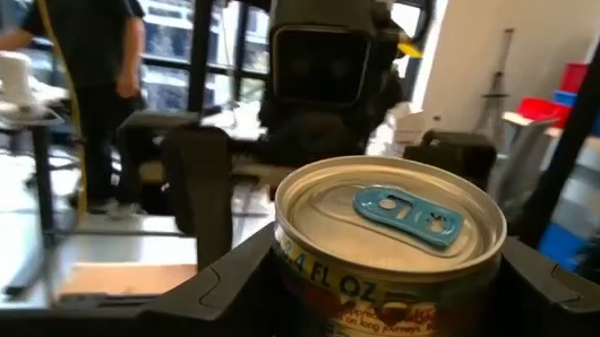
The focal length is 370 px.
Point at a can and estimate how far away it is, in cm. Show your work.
Location: (390, 230)
Edge pixels: (277, 264), (498, 264)
Size in pixels = 498 - 277 = 221 px
Actual size ≈ 4.6 cm
Distance from the camera = focal length · actual size / size in pixels = 370 · 4.6 / 221 = 7.7 cm
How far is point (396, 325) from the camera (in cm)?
7.1
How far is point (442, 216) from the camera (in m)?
0.09
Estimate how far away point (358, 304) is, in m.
0.07
